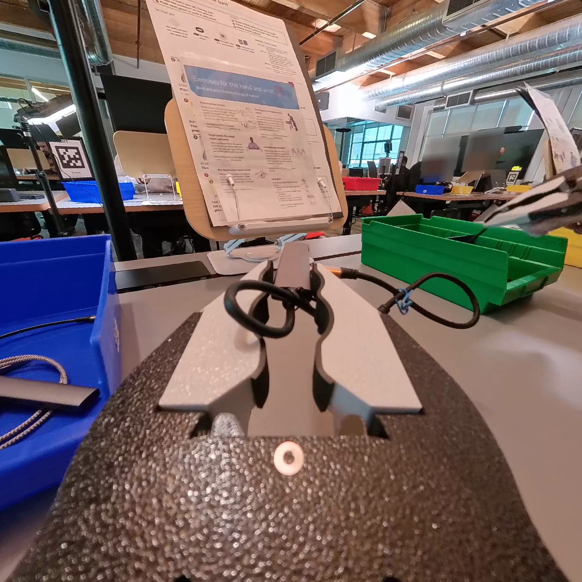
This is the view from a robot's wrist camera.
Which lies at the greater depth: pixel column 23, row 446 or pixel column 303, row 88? pixel column 303, row 88
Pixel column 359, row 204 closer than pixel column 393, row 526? nope
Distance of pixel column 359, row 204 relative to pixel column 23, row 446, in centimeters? 244.0cm
